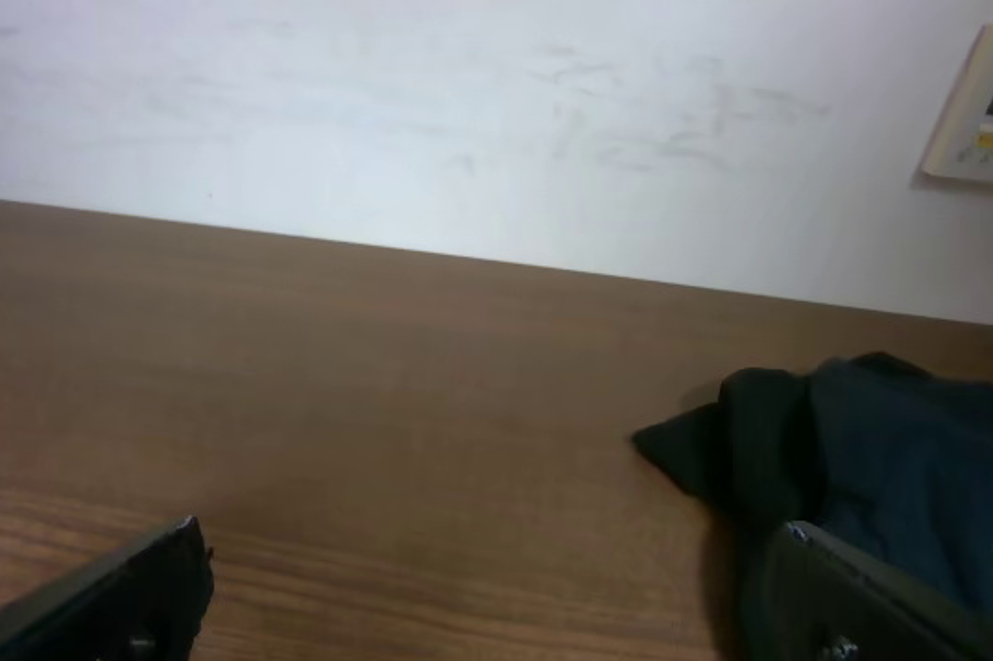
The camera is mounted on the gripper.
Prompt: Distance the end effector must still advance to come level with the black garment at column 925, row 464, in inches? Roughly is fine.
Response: 7 in.

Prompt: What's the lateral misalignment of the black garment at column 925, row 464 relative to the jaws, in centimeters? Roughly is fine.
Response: 22 cm right.

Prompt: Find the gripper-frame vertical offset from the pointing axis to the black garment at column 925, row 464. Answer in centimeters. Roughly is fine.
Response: 12 cm down.

